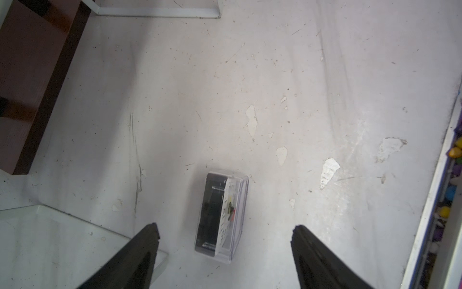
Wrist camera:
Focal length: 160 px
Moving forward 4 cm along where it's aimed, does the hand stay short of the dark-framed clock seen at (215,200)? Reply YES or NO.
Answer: NO
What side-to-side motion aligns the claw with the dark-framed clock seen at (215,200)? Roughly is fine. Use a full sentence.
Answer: For the fingers to line up with the dark-framed clock seen at (215,200), the hand should shift 1 cm to the left.
